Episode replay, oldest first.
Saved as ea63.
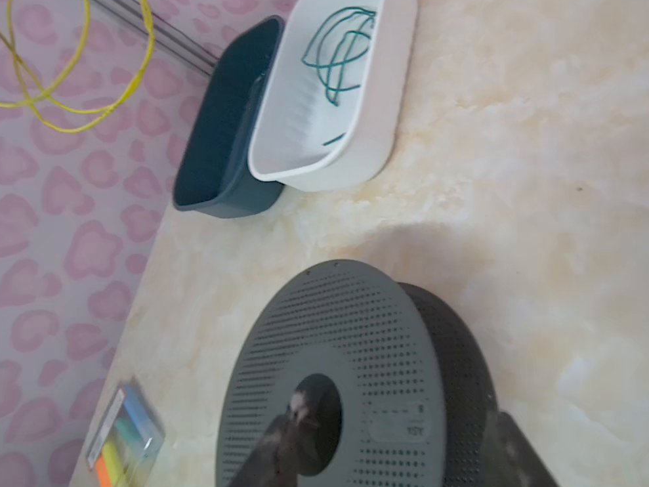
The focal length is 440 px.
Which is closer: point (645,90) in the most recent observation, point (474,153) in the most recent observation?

point (645,90) in the most recent observation

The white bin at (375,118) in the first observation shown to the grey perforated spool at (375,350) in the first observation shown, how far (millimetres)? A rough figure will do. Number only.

193

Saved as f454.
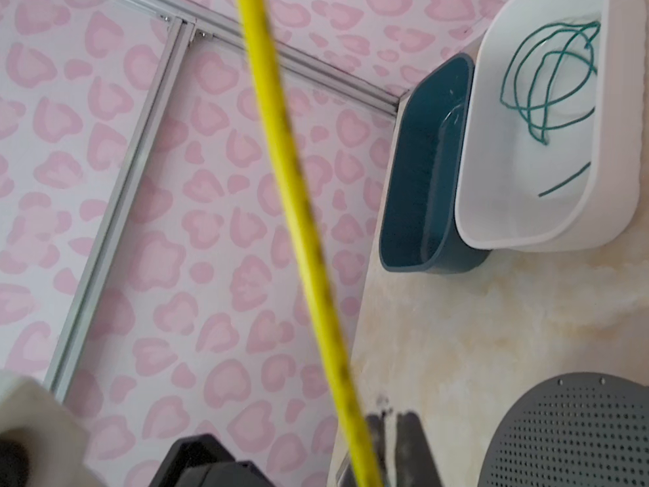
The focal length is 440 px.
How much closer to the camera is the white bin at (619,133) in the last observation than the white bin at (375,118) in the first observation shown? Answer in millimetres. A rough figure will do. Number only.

97

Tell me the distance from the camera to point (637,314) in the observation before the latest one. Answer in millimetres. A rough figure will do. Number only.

230

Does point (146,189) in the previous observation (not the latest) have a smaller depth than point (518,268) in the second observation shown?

no

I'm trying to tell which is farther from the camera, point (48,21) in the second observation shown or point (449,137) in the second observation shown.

point (48,21) in the second observation shown

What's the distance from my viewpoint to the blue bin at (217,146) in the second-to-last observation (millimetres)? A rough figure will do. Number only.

631

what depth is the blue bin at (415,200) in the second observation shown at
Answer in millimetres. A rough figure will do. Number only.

586

